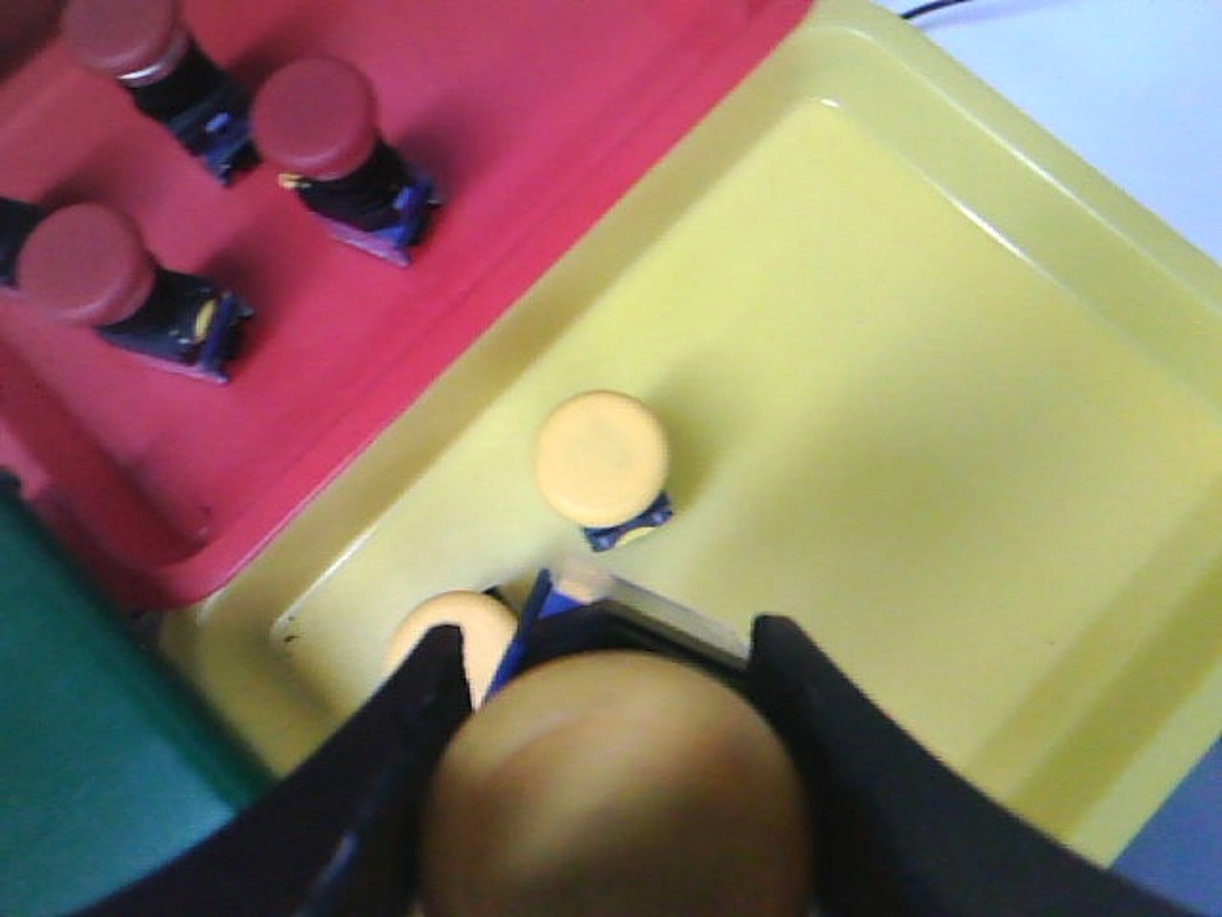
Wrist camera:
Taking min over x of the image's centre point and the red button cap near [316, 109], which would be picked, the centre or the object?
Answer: The object
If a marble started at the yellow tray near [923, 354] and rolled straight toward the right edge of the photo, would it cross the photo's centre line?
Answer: No
